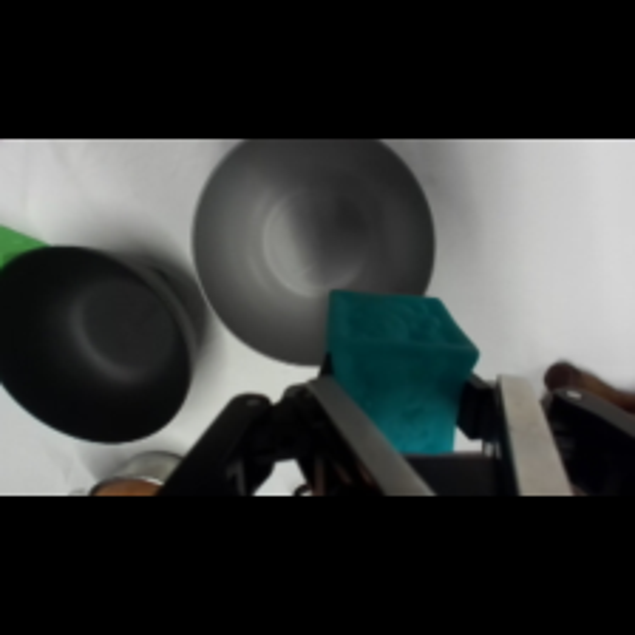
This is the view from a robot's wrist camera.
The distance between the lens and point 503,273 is twelve inches.
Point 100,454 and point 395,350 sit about sixteen inches from each other.
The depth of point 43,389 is twelve inches.
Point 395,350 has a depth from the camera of five inches.
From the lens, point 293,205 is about twelve inches away.
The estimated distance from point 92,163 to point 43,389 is eight inches.
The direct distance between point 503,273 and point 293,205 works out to eight inches.
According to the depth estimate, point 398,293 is eleven inches from the camera.
